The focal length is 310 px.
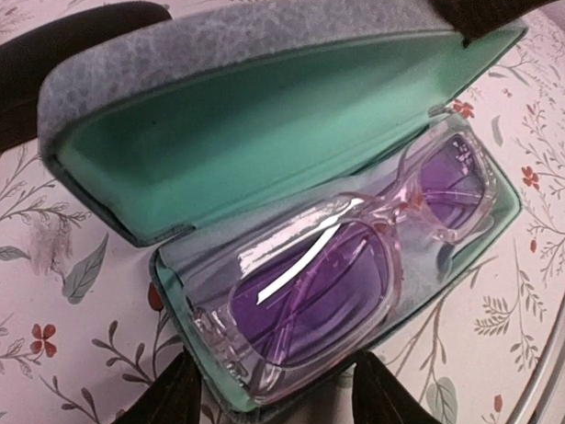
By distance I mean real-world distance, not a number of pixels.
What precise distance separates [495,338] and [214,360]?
0.409ft

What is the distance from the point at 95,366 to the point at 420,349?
0.414ft

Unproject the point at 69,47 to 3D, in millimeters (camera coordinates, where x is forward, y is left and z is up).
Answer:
(112, 102, 79)

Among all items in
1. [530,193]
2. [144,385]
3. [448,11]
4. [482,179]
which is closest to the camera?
[448,11]

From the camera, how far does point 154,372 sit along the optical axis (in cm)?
9.6

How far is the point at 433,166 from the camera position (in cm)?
10.9

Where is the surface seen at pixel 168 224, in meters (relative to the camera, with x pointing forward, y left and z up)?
(0.080, 0.031, -0.003)

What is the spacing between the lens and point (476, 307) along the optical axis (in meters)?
0.119

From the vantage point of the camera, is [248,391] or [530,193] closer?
[248,391]

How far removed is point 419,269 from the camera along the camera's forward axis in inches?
3.71

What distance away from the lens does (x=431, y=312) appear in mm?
116

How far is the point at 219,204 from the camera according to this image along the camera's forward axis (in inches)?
3.38

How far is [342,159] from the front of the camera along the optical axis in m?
0.100

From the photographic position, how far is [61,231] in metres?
0.111

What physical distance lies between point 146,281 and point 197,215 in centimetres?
4.5

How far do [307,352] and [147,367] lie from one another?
6.1cm

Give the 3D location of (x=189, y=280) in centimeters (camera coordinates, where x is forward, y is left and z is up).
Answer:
(7.8, 2.4, -1.8)

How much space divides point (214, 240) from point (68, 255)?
0.075m

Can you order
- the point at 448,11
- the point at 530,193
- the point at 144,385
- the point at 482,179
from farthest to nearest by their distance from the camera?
the point at 530,193, the point at 482,179, the point at 144,385, the point at 448,11

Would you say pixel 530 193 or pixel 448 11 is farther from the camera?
pixel 530 193

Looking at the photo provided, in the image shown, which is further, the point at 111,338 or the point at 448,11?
the point at 111,338

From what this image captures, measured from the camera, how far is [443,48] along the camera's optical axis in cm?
6.5

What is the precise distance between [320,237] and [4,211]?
0.480ft
